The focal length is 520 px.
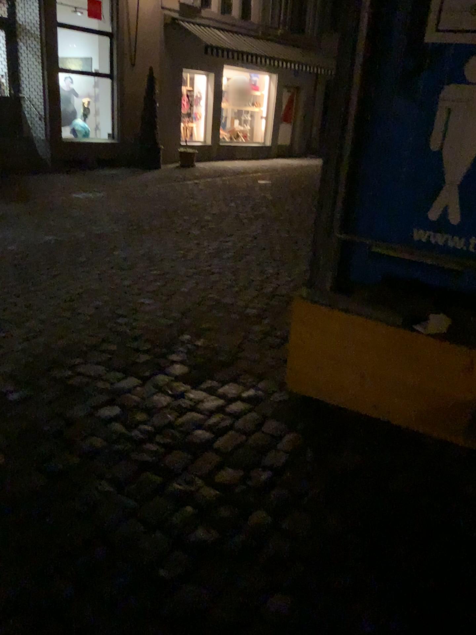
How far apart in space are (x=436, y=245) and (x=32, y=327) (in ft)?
8.71

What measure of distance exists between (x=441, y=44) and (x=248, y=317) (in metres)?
2.14

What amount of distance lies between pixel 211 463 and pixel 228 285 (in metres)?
2.38

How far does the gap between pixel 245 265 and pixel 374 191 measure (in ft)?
8.77

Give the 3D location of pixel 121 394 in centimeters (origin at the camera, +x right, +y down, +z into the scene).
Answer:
(-60, 43, 272)

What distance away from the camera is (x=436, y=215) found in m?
2.19

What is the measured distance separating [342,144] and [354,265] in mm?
553

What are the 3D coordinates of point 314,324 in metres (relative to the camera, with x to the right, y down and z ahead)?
(0.37, 0.07, 2.48)

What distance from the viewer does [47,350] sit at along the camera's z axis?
3242 millimetres

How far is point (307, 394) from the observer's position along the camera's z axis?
2619 mm

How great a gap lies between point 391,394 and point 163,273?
2.84 meters

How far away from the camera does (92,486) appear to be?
206cm

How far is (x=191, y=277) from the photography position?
4.61 metres

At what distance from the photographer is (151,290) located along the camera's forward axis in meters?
4.28

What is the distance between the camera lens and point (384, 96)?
225 cm

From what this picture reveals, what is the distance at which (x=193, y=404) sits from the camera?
2.63 metres

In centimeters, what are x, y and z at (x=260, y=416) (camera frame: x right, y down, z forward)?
(11, 51, 252)

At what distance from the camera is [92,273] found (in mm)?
4699
